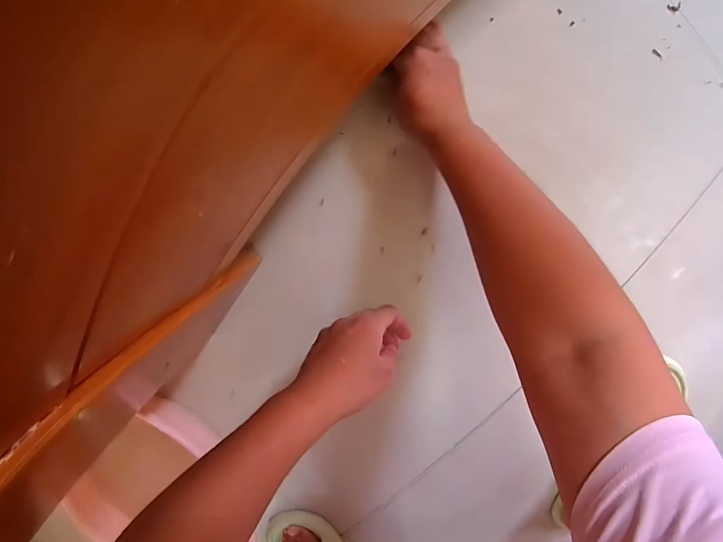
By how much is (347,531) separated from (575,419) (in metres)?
0.476

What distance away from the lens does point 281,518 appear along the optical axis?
52.9 centimetres

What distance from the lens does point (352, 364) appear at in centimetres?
32.4

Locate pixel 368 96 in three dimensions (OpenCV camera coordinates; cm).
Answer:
(0.5, -17.0, 39.8)

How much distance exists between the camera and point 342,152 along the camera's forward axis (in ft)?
1.366

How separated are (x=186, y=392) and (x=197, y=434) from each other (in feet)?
0.220

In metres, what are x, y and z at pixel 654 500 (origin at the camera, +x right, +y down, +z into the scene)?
(0.120, 0.090, 0.129)

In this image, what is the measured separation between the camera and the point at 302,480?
51.6 centimetres

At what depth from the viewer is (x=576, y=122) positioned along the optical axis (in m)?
0.387

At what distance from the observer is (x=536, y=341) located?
0.236 meters

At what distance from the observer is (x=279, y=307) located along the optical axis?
0.457m

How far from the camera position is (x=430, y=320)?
0.449m

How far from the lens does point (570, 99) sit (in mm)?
382

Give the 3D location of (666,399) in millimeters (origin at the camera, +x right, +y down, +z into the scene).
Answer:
(148, 58, 167)
